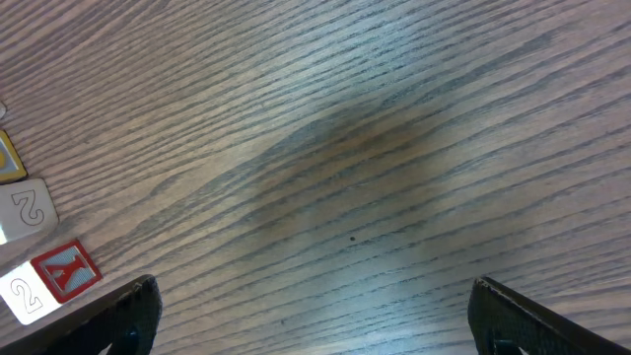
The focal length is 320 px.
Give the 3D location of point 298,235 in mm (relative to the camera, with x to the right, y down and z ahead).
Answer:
(-8, 32, 171)

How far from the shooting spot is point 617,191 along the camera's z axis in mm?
142

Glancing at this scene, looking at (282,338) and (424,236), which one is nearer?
(424,236)

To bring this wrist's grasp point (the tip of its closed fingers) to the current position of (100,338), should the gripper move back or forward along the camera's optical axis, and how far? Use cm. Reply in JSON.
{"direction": "back", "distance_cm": 2.5}

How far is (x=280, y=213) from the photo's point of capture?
0.170 meters

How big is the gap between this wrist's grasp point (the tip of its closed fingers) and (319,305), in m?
0.090

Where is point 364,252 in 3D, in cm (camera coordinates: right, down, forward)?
(2.7, 4.0, 16.7)

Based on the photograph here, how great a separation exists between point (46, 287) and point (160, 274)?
55mm

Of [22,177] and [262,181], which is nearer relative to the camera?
[262,181]

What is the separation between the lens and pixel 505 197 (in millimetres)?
150

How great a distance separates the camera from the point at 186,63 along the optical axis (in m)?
0.163

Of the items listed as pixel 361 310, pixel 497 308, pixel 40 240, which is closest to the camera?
pixel 497 308

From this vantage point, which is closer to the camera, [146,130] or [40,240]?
[146,130]

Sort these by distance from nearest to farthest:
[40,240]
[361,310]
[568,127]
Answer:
[568,127], [361,310], [40,240]

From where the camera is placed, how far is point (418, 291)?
0.166m

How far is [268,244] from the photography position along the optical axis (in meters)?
0.175

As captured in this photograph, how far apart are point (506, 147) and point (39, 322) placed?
0.304 meters

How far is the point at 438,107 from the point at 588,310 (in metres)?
0.123

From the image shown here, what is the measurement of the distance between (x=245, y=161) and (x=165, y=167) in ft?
0.154

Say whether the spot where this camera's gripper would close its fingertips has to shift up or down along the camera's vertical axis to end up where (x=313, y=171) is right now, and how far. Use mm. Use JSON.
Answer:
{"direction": "up", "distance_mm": 37}

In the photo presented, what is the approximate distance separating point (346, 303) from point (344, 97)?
0.109m

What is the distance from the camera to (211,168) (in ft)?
0.564

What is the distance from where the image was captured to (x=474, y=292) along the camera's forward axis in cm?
9.2

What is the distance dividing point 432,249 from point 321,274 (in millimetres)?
59

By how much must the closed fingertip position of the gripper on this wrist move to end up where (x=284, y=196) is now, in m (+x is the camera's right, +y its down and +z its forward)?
(-0.015, -0.024, 0.073)

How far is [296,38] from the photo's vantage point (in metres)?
0.152

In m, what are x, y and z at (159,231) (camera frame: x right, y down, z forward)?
(-0.089, 0.032, 0.185)
